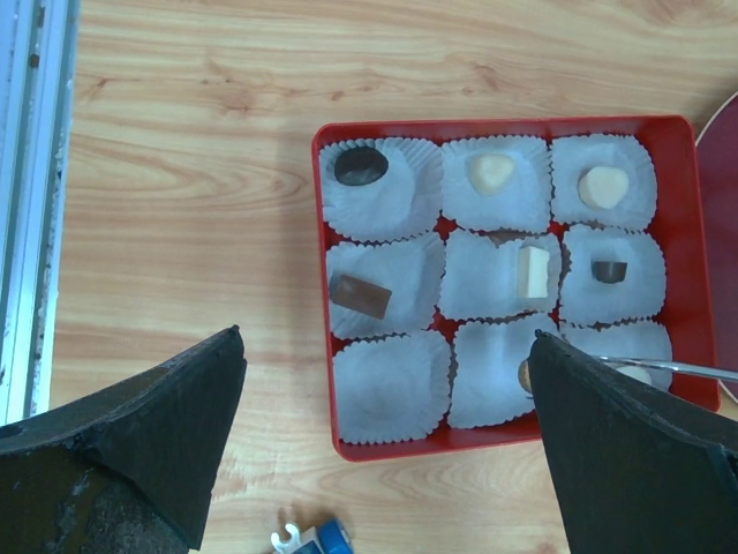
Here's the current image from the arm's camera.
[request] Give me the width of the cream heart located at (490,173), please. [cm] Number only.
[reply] 3.1
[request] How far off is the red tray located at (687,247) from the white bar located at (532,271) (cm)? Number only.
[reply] 10.8
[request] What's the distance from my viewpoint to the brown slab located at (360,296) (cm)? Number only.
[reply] 33.6
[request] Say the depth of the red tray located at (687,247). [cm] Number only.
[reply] 34.0
